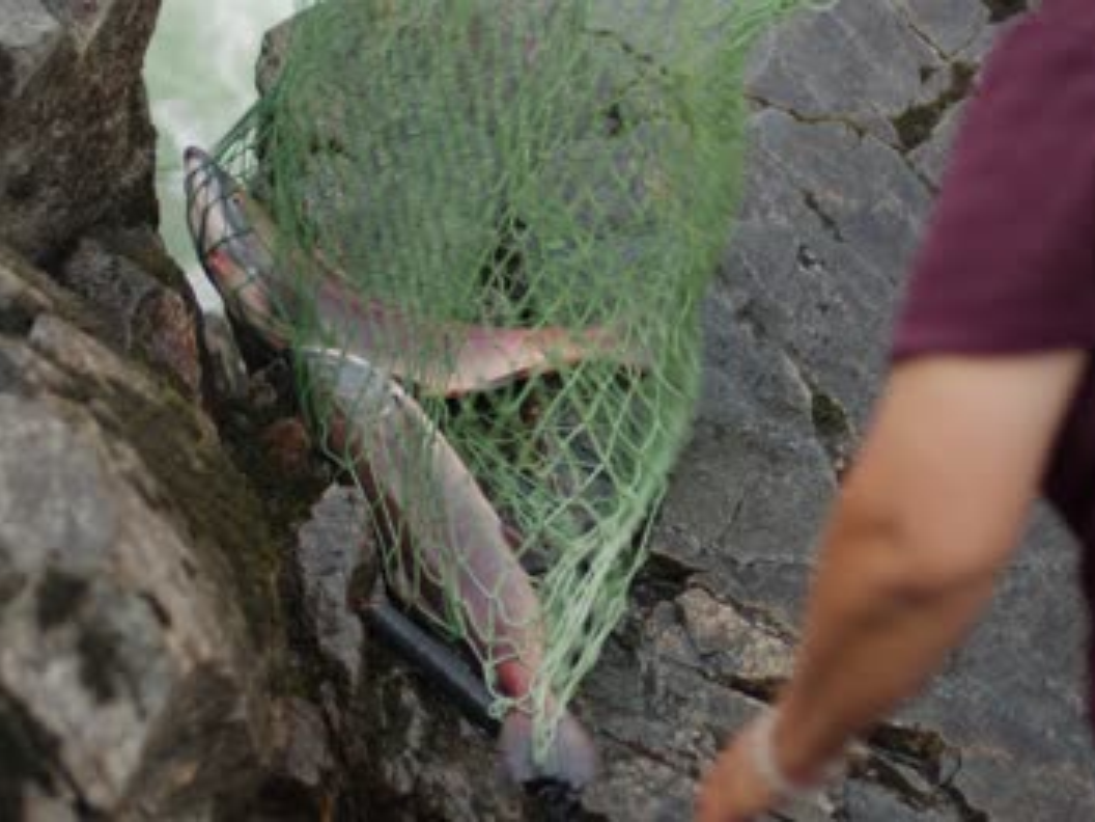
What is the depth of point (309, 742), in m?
3.627
